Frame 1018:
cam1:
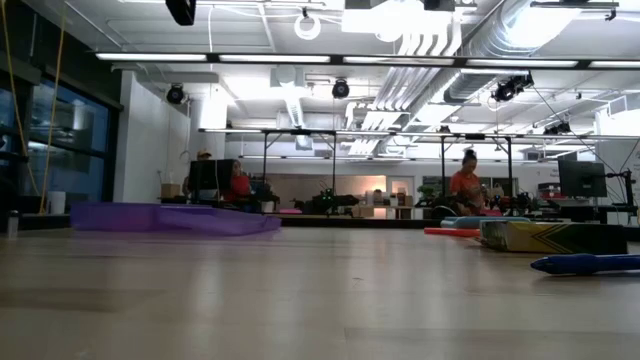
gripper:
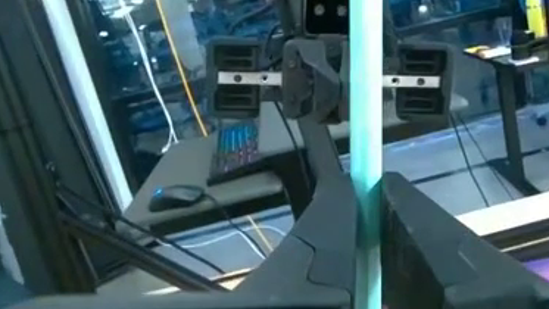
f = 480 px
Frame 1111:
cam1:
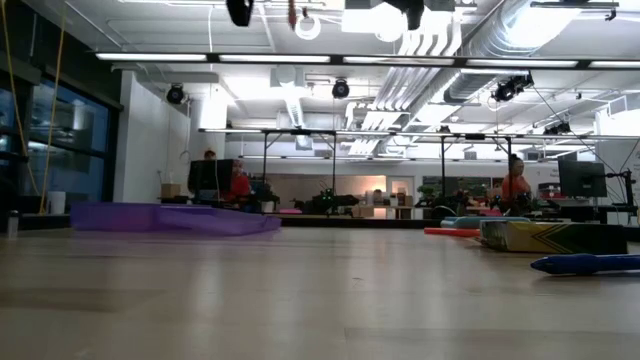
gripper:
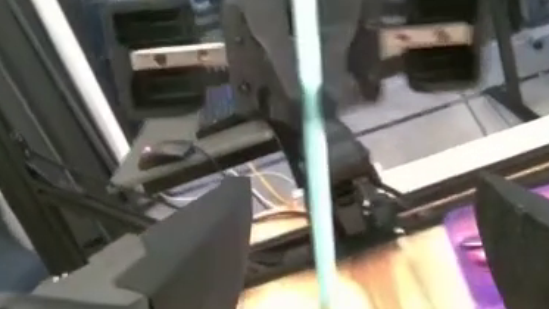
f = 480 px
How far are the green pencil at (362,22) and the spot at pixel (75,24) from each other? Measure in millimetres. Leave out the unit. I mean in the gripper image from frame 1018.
3744
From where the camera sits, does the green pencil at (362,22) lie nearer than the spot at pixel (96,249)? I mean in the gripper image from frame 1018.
Yes
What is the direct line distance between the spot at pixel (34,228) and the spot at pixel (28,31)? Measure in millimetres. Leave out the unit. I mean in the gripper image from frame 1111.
2882
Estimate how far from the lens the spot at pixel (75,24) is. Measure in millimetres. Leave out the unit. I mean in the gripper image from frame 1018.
3448
